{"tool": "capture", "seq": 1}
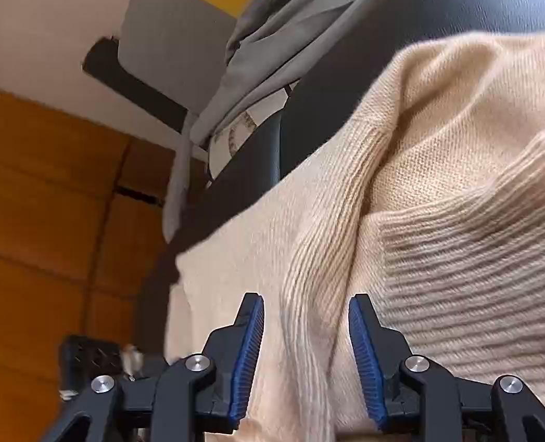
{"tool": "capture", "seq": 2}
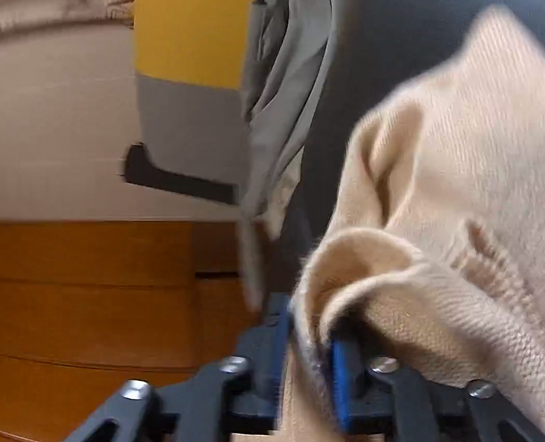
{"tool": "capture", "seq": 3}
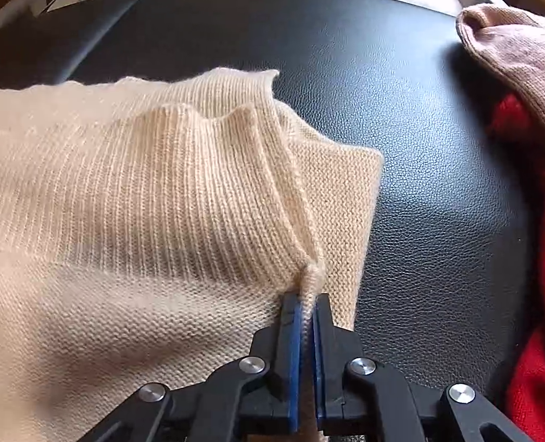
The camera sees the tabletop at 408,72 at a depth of 23.6 centimeters.
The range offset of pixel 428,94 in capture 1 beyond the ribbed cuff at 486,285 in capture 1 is 4.6 centimeters.
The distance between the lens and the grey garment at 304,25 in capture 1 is 49.9 centimeters.
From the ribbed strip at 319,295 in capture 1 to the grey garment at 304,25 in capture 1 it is 53.1 centimeters.
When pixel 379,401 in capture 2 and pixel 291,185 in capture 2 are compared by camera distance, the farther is pixel 291,185 in capture 2.
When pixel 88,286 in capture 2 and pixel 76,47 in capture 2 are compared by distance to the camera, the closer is pixel 76,47 in capture 2.
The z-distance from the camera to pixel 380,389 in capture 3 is 6.7 centimeters.
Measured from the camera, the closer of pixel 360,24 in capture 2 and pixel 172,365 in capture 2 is pixel 360,24 in capture 2.
